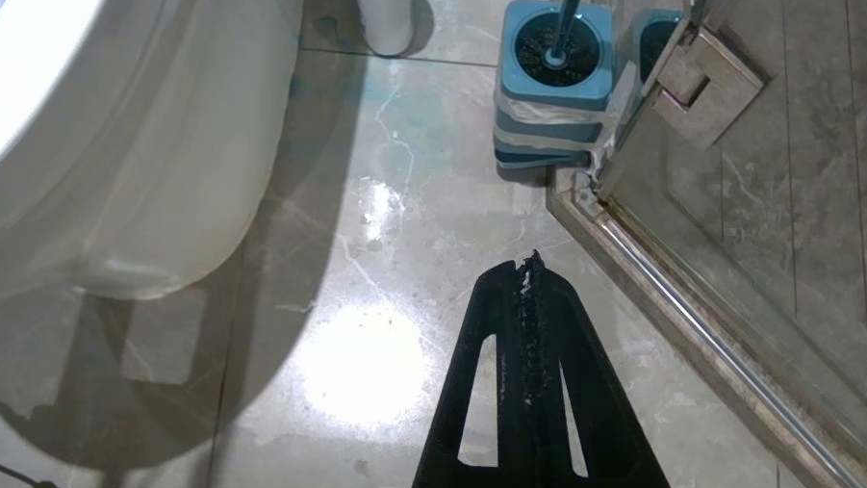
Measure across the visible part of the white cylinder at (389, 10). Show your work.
Real size ≈ 5.5 cm
Opposite edges: (360, 12), (411, 9)
Size in pixels = √((411 − 360)² + (12 − 9)²) = 51 px
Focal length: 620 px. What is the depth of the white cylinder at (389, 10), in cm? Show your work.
Distance = focal length × real size ÷ size in pixels = 620 × 5.5 ÷ 51 = 66.9 cm
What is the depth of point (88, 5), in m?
0.253
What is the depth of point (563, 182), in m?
0.643
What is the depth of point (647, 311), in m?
0.594
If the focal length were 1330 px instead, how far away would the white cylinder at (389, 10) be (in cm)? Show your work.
Distance = focal length × real size ÷ size in pixels = 1330 × 5.5 ÷ 51 = 143.4 cm
